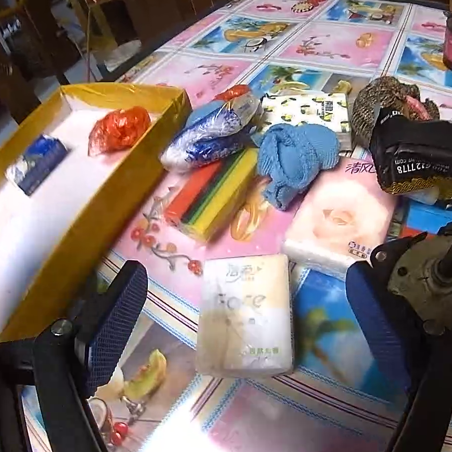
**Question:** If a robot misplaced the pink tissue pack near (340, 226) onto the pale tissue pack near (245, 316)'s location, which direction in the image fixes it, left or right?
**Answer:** right

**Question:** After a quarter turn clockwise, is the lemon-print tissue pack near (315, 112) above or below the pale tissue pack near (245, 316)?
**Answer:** below

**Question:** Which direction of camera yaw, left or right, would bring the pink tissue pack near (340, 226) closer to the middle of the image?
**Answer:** right

